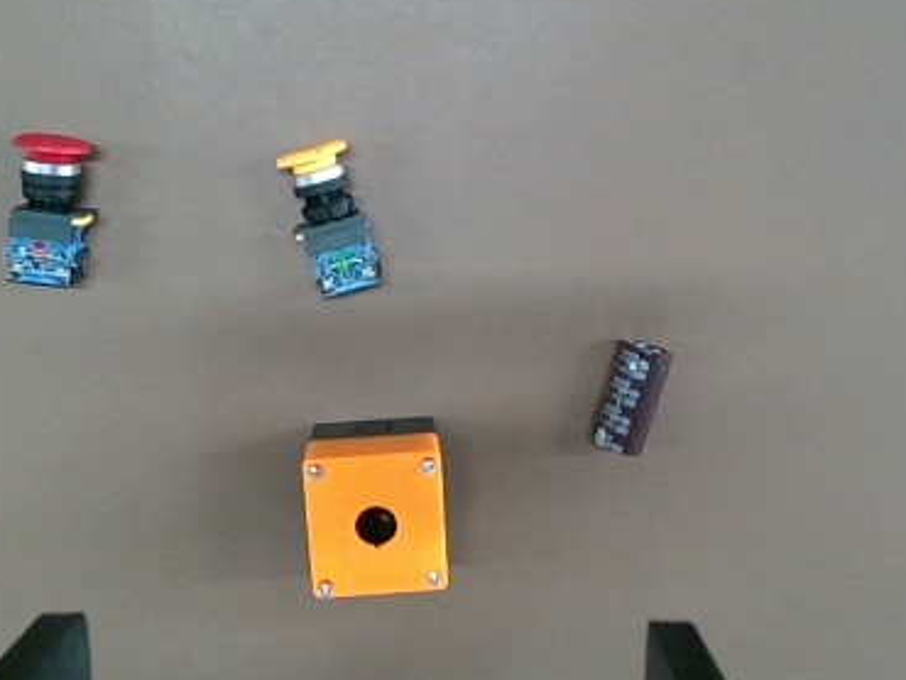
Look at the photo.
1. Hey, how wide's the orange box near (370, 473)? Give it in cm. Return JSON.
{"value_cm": 7.1}
